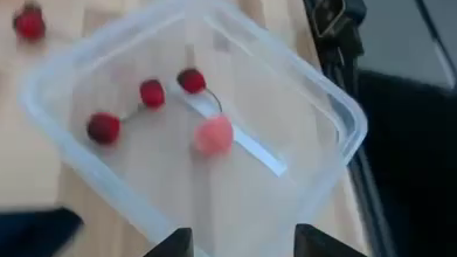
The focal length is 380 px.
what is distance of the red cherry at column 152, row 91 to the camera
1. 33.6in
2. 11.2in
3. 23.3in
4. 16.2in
2
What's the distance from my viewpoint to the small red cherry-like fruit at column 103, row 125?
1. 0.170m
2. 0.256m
2
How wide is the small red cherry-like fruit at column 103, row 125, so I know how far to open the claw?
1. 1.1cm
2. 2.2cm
2
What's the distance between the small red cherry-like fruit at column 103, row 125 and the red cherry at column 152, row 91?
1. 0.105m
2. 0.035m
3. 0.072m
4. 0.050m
4
